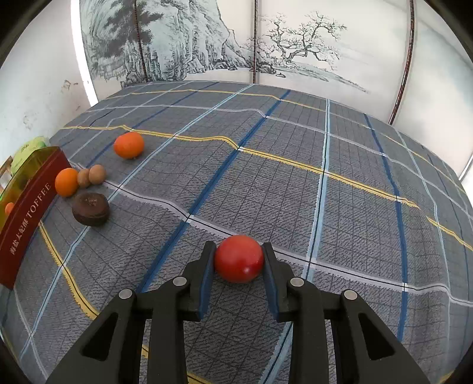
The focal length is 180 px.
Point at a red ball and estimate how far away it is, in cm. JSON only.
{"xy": [239, 258], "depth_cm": 10.0}
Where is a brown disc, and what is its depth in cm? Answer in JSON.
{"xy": [91, 209], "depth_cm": 12.7}
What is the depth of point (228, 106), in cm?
31.1
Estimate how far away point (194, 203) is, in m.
0.158
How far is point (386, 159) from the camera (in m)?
0.213
